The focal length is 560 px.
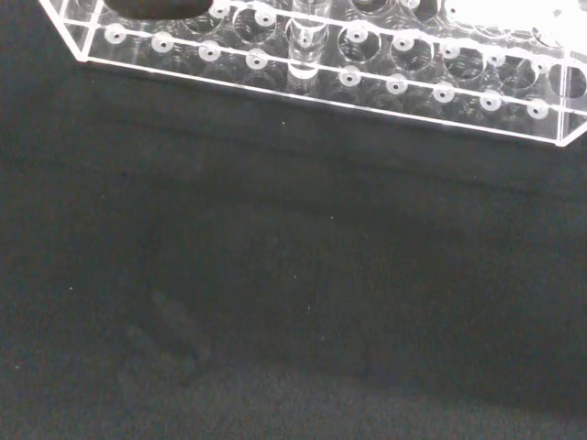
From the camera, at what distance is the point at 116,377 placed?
248 mm

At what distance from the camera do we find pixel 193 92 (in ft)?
0.93

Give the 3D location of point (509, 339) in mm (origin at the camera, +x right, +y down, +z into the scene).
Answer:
(99, 55, 262)

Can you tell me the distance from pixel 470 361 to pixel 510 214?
0.244 ft

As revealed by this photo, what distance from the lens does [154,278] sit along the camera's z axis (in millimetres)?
259

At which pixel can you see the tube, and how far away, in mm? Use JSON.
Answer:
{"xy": [304, 41], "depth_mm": 255}

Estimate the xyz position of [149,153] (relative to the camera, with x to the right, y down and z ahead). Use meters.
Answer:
(-0.072, -0.033, 0.273)

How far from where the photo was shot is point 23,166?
10.58 inches

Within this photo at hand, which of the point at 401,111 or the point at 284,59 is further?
the point at 401,111

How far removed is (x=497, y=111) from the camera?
11.12 inches

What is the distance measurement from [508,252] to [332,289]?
87 mm

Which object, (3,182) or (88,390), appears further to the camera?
(3,182)

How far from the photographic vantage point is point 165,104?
0.28 metres

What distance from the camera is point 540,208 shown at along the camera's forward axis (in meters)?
0.28

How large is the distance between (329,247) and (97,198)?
0.11 metres

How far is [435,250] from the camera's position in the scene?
10.64 inches

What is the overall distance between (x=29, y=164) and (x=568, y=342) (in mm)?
267
